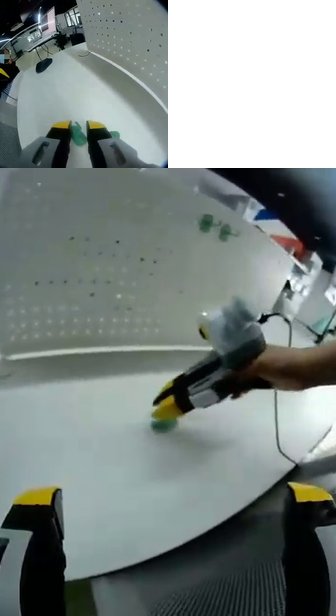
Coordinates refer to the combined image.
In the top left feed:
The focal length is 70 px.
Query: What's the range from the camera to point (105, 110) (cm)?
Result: 14.4 cm
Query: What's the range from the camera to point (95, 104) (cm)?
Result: 15.9 cm
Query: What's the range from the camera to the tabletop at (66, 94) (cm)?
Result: 18.7 cm
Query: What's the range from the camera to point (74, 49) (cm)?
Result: 40.0 cm
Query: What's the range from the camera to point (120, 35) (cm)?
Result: 14.9 cm
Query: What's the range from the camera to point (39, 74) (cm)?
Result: 27.7 cm
